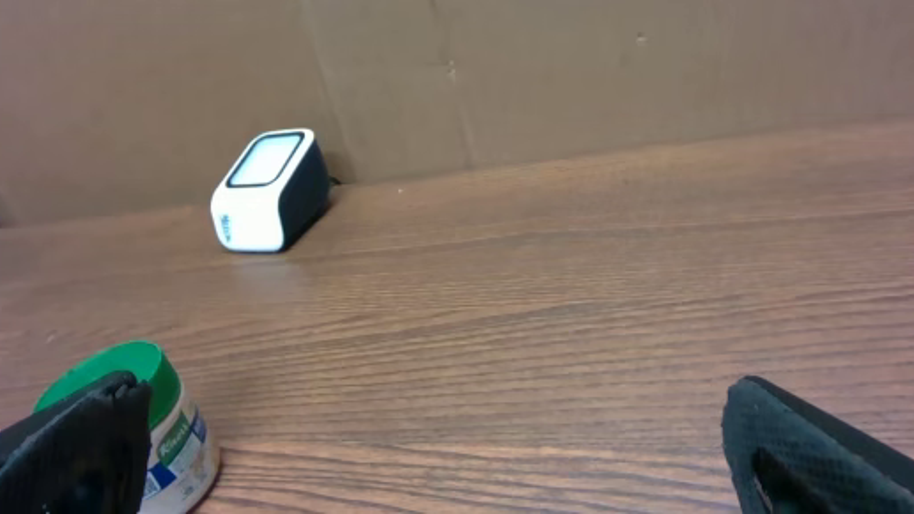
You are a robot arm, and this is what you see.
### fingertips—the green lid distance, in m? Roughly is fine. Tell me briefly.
Distance is 0.28 metres.

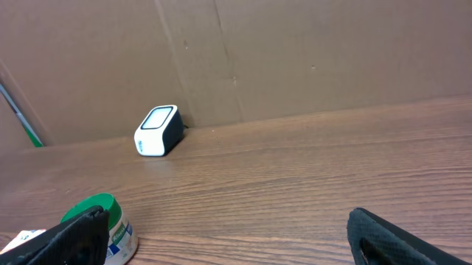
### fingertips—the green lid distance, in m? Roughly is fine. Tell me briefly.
Distance is 0.28 metres.

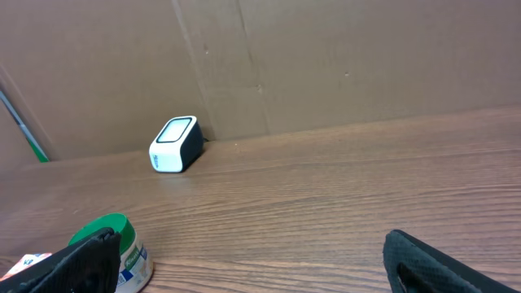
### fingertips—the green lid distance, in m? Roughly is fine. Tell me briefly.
Distance is 0.28 metres.

